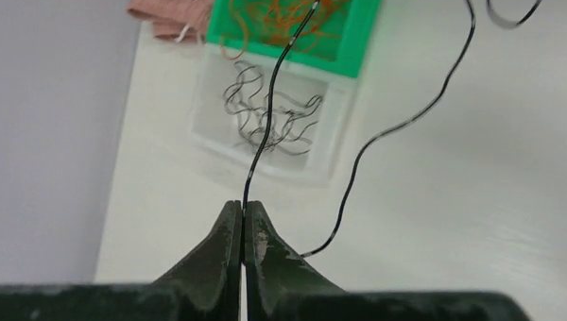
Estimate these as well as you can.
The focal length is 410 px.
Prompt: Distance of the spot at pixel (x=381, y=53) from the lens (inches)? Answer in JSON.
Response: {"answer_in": 17.9}

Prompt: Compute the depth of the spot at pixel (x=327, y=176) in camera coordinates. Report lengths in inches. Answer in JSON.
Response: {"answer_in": 19.4}

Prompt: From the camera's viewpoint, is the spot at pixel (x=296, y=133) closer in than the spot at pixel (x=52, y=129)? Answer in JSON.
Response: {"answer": true}

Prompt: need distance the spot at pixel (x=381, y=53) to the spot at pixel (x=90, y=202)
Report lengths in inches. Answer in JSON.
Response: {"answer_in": 22.0}

